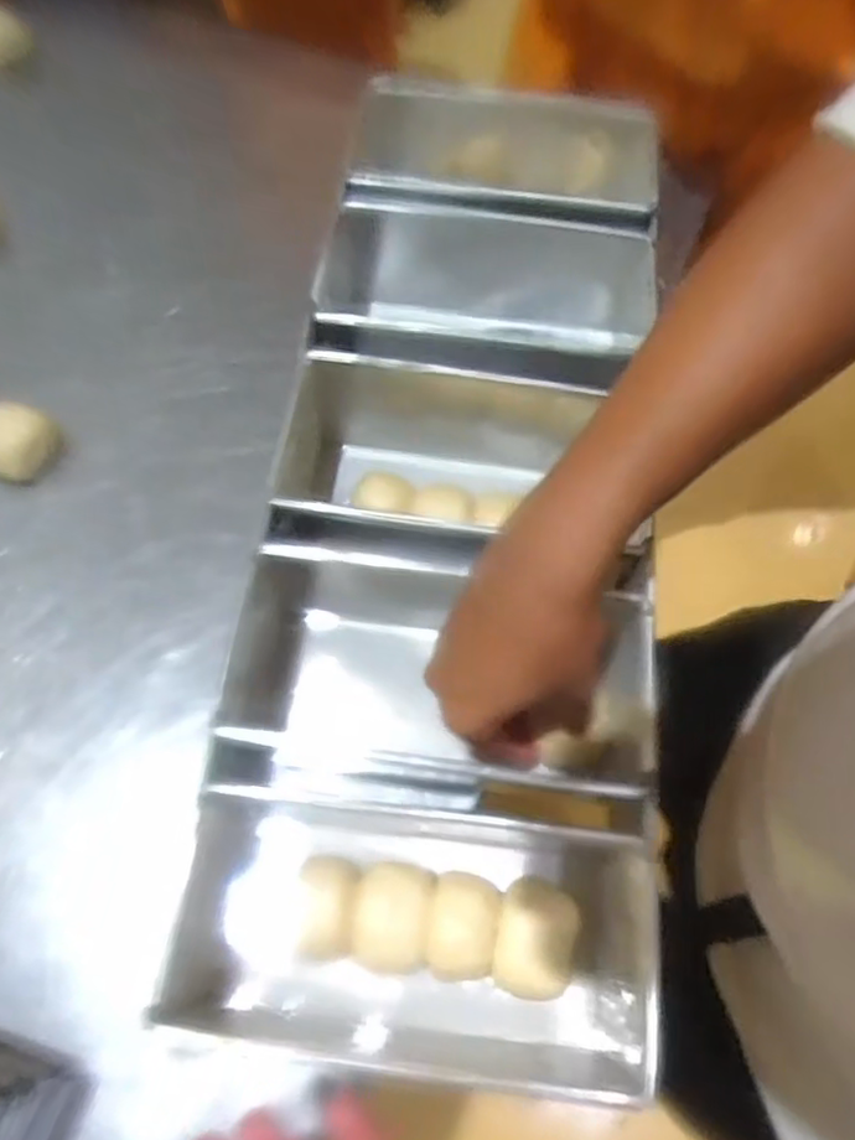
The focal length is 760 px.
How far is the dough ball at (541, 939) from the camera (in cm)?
38.5
